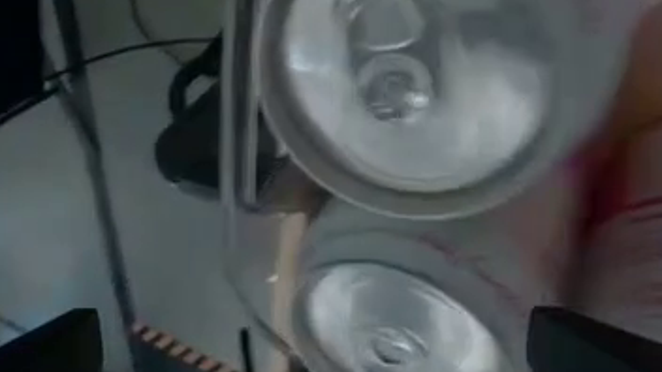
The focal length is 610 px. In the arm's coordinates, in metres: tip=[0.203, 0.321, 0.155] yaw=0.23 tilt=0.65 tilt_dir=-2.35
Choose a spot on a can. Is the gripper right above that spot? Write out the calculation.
Can: at (418, 290)
Where the gripper would land: (376, 248)
Offset right in the picture ≈ 0.011 m
Offset up in the picture ≈ -0.005 m
Picture right, in the arm's axes = (cos(yaw), sin(yaw)) = (cos(0.23), sin(0.23)) = (0.974, 0.228)
Picture up, in the arm's axes = (-sin(yaw), cos(yaw)) = (-0.228, 0.974)
Move = offset right × picture right + offset up × picture up = 0.011 × (0.974, 0.228) + (-0.005) × (-0.228, 0.974) = (0.012, -0.002) m
Target = tip + move = (0.203, 0.321) + (0.012, -0.002) = (0.215, 0.319) m
Length of the move = √(0.012² + (-0.002)²) = 0.012 m
Lined up (within 0.02 m)? 0.012 < 0.02, so yes
